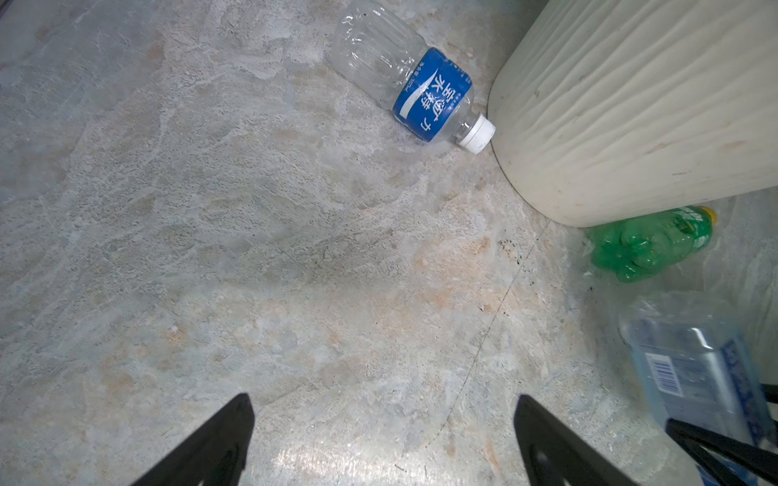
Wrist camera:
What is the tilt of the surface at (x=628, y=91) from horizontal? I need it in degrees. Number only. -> 85
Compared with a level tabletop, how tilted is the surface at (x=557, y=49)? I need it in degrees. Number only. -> 85
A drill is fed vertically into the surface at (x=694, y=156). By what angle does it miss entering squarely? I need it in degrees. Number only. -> 88
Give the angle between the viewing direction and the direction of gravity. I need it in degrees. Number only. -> 20
